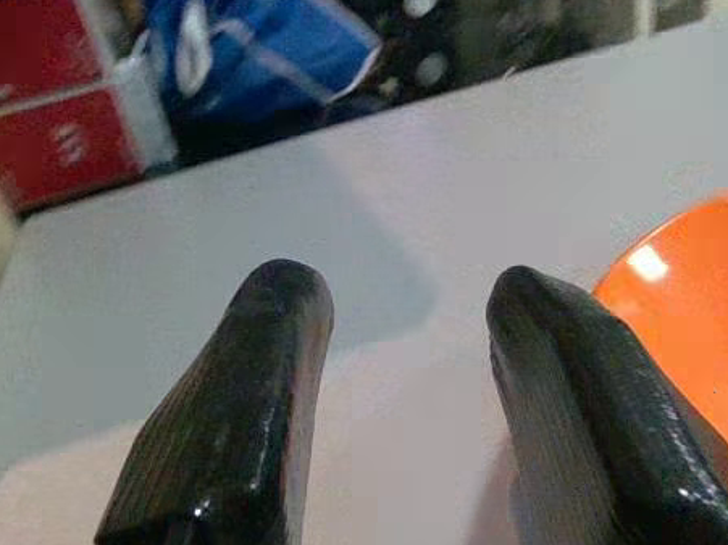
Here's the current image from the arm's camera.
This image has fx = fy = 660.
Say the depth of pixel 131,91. 0.689 m
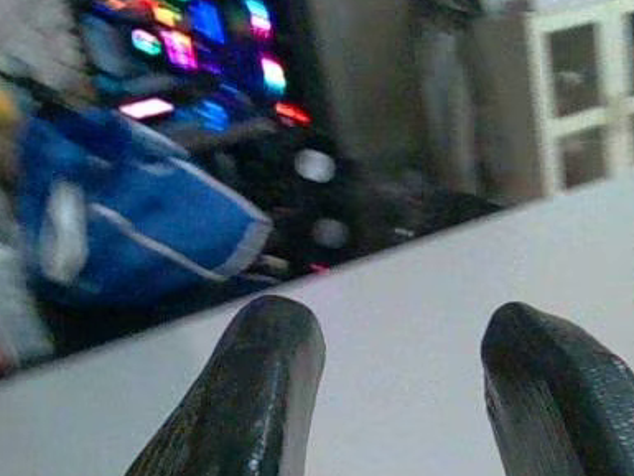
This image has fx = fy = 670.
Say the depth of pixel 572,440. 0.065 m
